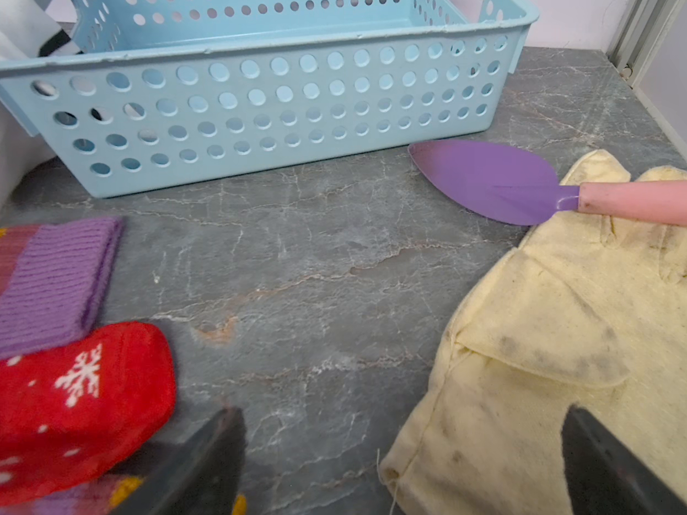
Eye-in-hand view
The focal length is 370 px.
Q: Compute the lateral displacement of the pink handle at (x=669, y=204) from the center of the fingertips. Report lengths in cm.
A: Right: 14.5 centimeters.
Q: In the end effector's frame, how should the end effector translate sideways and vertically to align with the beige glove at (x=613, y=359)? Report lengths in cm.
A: Right: 9.4 centimeters, down: 3.6 centimeters.
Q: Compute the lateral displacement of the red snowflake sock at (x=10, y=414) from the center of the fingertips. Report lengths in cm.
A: Left: 15.2 centimeters.
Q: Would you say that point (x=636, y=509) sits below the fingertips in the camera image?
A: Yes.
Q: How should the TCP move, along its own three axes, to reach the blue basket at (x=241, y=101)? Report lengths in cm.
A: Left: 8.8 centimeters, up: 5.3 centimeters, forward: 14.4 centimeters.
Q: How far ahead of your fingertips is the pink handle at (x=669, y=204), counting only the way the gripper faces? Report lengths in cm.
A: Around 12.2 centimeters.
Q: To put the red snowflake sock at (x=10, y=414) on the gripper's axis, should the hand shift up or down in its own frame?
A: Down.
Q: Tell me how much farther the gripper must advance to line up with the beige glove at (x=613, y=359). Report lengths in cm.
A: Around 6.0 centimeters.
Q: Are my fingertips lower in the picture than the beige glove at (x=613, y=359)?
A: Yes.
